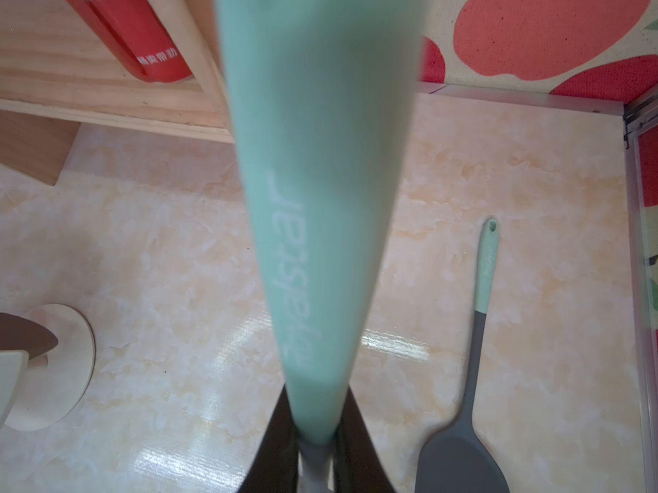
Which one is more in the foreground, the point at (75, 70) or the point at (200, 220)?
point at (75, 70)
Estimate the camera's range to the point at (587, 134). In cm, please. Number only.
38.6
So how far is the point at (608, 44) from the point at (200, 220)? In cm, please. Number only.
55.4
